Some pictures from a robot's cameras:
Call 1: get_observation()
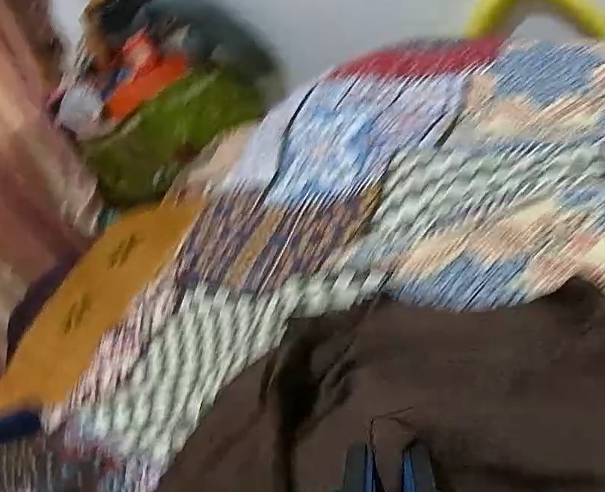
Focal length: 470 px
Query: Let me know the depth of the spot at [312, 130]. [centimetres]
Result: 55.5 cm
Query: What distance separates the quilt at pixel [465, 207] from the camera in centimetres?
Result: 32.8 cm
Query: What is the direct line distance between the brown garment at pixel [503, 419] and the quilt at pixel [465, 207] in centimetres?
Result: 22.0 cm
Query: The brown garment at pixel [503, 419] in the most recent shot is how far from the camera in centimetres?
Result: 13.2 cm
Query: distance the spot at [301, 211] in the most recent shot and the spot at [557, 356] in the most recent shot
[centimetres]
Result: 38.3 cm
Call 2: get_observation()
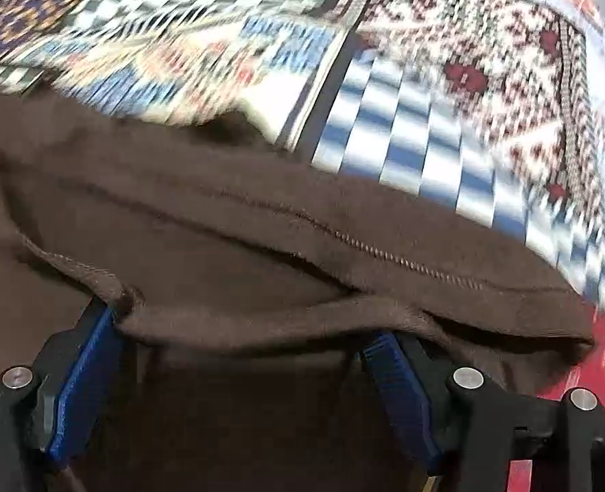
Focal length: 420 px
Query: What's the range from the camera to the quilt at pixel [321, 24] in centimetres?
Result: 20.3 cm
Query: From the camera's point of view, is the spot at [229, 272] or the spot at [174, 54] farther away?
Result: The spot at [174, 54]
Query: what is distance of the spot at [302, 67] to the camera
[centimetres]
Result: 17.6 cm
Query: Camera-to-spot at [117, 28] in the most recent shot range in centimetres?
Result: 25.6 cm
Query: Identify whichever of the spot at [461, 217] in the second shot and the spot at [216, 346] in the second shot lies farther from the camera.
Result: The spot at [461, 217] in the second shot
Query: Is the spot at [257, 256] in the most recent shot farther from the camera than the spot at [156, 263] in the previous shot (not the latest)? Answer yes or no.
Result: No
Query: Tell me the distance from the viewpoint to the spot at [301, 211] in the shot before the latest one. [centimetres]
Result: 50.7 cm
